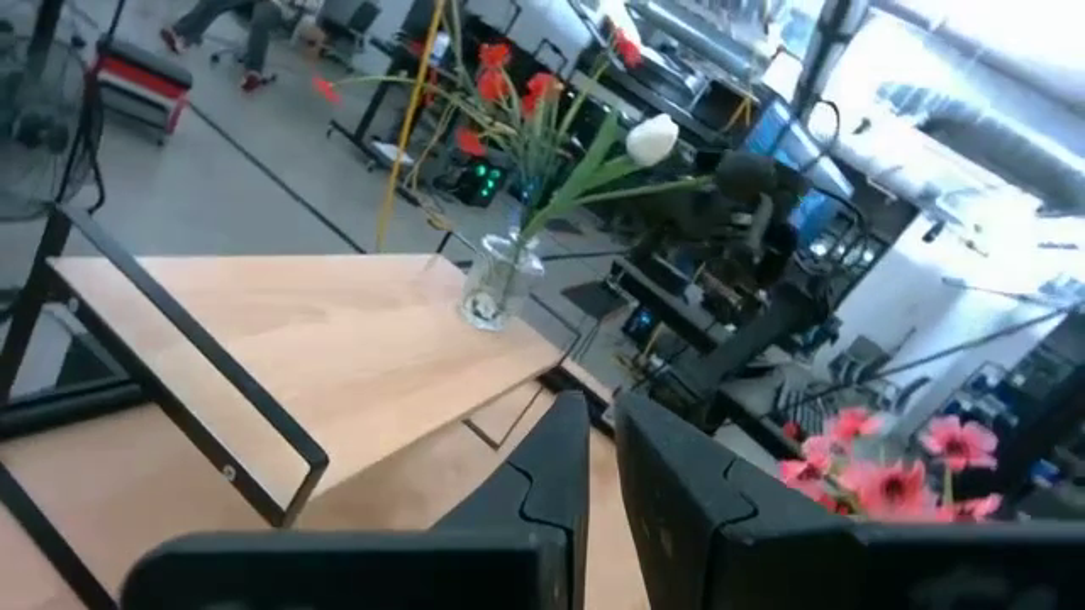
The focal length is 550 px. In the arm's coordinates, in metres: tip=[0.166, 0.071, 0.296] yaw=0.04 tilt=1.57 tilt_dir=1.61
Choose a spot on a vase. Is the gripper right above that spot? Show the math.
Vase: pixel (506, 265)
Where the gripper would land: below the picture
Offset right in the picture ~ 0.008 m
Offset up in the picture ~ 0.425 m
Picture right, in the arm's axes = (cos(yaw), sin(yaw)) = (cos(0.04), sin(0.04)) = (0.999, 0.040)
Picture up, in the arm's axes = (-sin(yaw), cos(yaw)) = (-0.040, 0.999)
Move = offset right * picture right + offset up * picture up = 0.008 * (0.999, 0.040) + 0.425 * (-0.040, 0.999) = (-0.009, 0.425) m
Goal = tip + move = (0.166, 0.071) + (-0.009, 0.425) = (0.157, 0.496) m
Length of the move = sqrt((-0.009)**2 + 0.425**2) = 0.425 m
Lined up (within 0.02 m)? 0.425 >= 0.02, so no
